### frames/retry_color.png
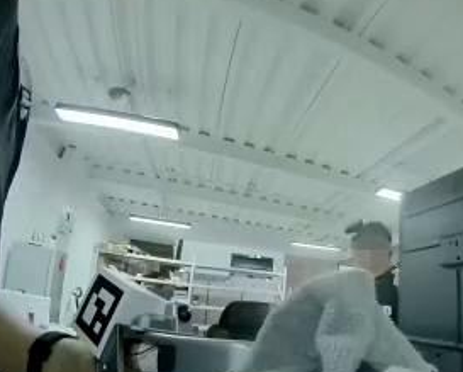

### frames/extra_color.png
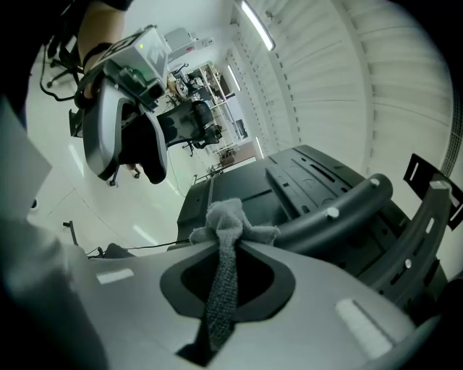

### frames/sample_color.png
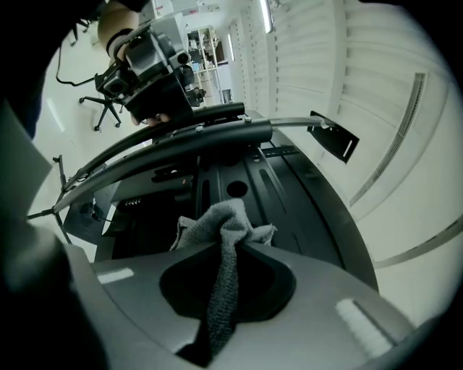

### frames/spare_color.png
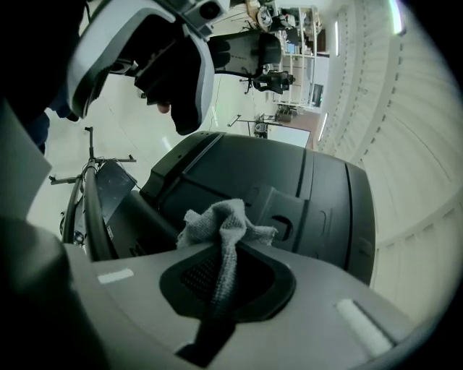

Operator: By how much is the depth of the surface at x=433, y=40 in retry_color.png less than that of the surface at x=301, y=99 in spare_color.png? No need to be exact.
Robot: 201cm
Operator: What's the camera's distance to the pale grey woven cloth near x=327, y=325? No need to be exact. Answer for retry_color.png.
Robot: 9cm
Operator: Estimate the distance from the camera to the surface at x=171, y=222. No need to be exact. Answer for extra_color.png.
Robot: 155cm
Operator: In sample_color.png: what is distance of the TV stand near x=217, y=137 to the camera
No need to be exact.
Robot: 18cm
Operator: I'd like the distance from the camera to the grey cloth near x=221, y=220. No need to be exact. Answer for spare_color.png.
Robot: 11cm
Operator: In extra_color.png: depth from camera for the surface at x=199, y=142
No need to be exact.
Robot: 295cm
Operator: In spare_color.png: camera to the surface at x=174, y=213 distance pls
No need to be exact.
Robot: 24cm
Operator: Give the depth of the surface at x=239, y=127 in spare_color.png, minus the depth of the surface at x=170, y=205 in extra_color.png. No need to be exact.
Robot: 103cm
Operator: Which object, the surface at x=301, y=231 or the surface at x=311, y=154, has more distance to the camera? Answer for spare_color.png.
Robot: The surface at x=311, y=154
